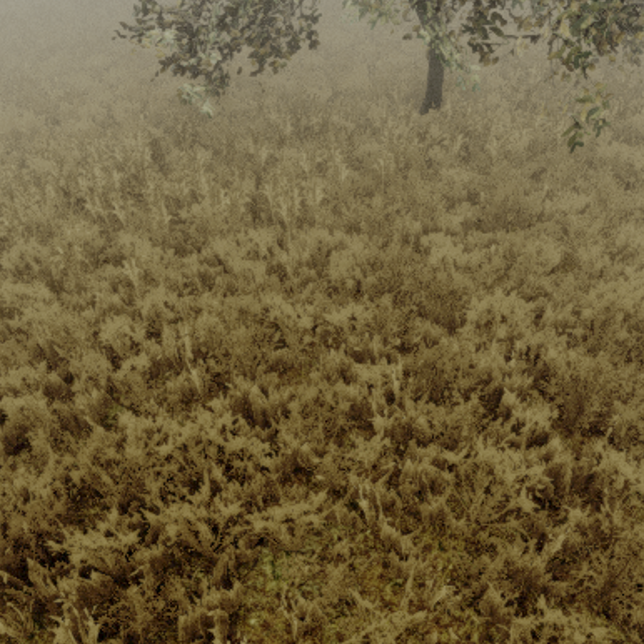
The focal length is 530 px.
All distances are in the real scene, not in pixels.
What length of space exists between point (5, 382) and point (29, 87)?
11436 millimetres

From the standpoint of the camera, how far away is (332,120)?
10577mm

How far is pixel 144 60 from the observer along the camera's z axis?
52.0 feet

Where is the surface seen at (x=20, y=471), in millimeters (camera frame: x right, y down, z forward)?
(-2462, 1223, 4146)

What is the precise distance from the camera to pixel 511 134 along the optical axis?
995 centimetres

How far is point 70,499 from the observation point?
4233mm

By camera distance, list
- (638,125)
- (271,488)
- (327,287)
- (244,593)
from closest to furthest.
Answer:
1. (244,593)
2. (271,488)
3. (327,287)
4. (638,125)

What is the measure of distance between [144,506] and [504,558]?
9.11 ft

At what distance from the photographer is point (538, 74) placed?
40.1ft

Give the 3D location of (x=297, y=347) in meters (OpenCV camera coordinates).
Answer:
(-0.27, 0.31, 5.81)

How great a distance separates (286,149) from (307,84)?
16.0ft

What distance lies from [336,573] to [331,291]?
3.87m

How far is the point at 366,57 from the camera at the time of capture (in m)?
15.7

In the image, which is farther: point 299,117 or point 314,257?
point 299,117

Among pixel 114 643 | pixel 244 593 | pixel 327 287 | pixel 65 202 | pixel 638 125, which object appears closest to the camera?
pixel 114 643

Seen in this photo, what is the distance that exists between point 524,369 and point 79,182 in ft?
22.4

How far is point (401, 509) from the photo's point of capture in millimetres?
4104

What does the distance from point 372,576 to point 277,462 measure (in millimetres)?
1195

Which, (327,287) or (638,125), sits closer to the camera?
(327,287)

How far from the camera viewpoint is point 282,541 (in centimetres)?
363

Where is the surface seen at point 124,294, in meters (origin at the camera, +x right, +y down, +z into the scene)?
(-2.34, -0.29, 6.33)

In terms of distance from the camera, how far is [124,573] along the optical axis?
3543mm

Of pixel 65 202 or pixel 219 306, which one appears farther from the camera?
pixel 65 202
